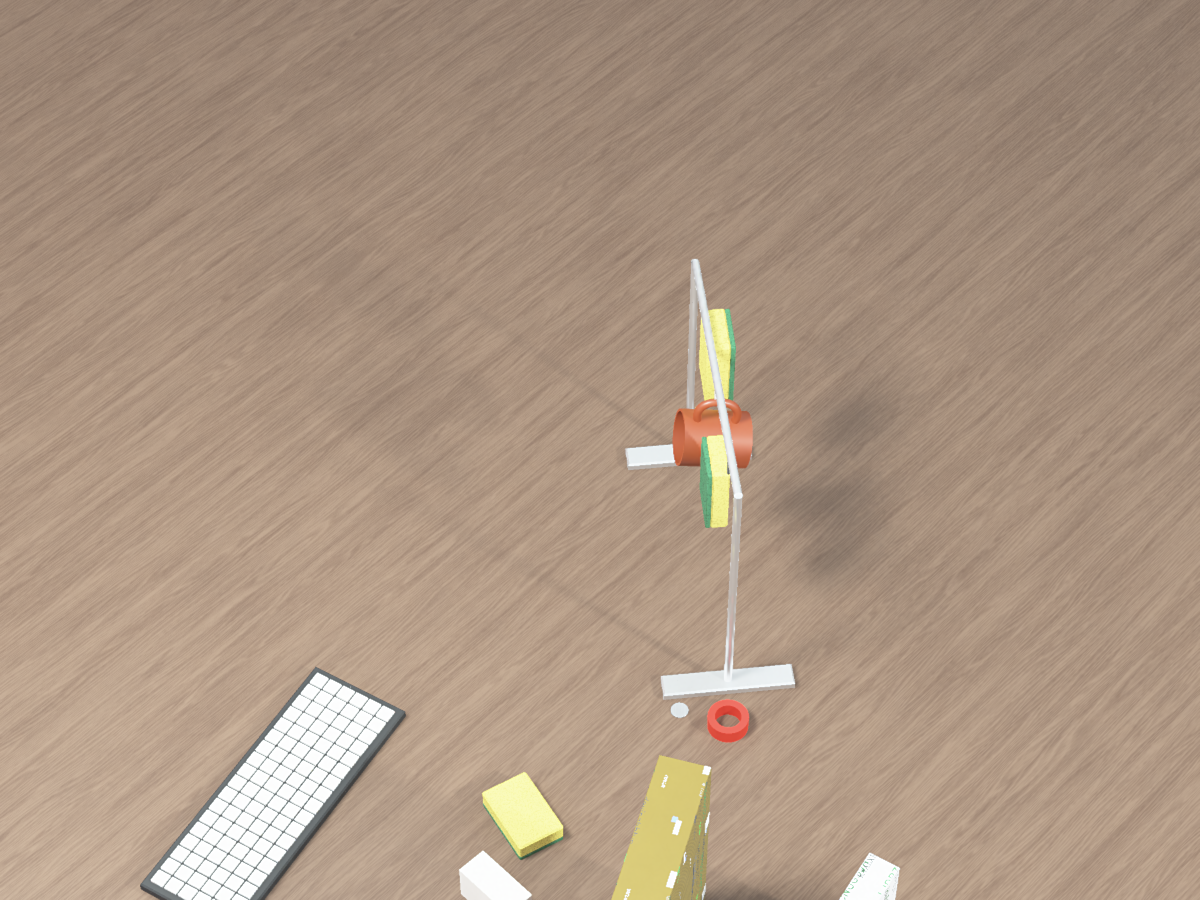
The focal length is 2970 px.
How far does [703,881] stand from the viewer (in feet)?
10.90

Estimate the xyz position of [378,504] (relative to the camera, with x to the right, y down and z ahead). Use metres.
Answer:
(-0.282, 0.069, 3.778)

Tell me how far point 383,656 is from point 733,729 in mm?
441

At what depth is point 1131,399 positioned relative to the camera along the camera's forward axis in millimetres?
3891

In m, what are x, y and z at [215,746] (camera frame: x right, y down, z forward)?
(-0.459, 0.354, 3.539)

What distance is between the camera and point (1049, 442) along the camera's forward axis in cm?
384.4

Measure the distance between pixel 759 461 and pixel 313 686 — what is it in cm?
66.2

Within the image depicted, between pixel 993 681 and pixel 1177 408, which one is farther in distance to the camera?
pixel 1177 408

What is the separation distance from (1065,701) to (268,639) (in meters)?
0.97

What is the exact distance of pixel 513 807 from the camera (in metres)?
3.45

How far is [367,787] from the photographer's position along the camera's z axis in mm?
3502

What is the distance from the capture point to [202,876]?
11.166 ft

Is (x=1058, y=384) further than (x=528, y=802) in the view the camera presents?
Yes

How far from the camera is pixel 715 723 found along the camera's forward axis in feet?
11.61

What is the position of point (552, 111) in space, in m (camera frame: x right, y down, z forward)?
(-0.068, -0.484, 4.242)

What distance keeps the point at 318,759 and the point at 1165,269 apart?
1.37 meters

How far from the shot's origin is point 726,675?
11.729 ft

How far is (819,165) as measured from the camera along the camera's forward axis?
4.17m

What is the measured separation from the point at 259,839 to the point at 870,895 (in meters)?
0.73

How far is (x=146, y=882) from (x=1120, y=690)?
1183mm

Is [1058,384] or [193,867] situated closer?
[193,867]
